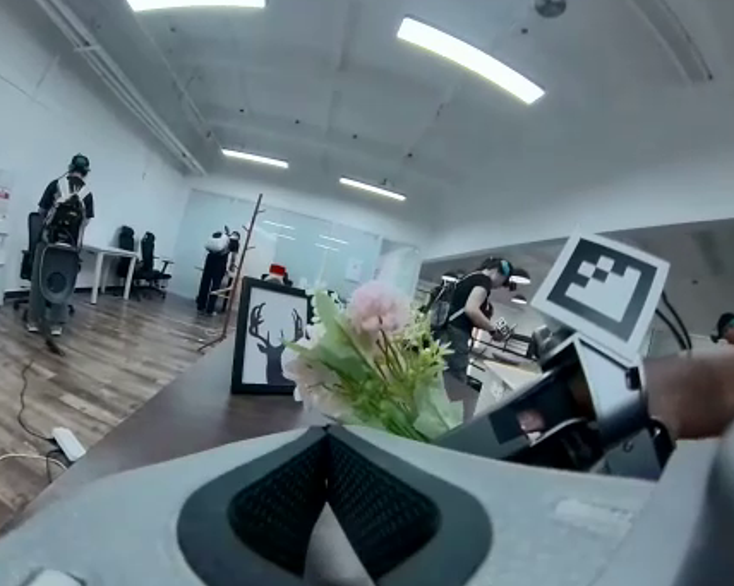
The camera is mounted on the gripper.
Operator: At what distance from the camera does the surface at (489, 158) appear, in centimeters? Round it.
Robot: about 391 centimeters
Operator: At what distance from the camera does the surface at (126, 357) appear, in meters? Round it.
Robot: about 1.60 meters
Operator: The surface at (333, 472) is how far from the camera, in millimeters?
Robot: about 89 millimeters
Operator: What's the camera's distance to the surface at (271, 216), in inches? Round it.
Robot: about 197 inches
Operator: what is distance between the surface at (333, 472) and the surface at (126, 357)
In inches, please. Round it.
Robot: about 100 inches
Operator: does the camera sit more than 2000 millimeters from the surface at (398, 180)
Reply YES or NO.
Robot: YES
